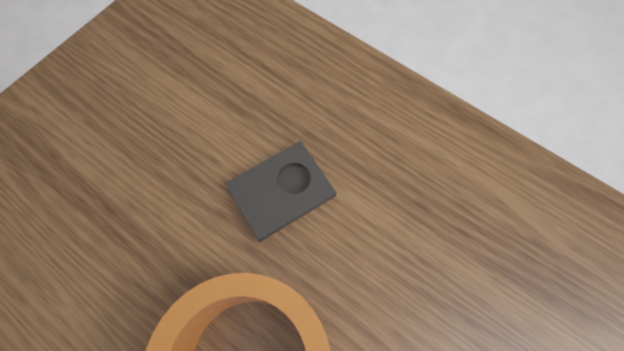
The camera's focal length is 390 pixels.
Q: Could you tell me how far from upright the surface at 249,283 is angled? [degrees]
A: 90 deg
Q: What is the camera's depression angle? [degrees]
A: 68 deg
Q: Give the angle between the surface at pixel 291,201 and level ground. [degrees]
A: 0 deg
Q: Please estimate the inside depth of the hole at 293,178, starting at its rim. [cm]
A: 0.7 cm
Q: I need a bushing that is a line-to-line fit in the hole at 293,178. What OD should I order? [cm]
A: 2.5 cm
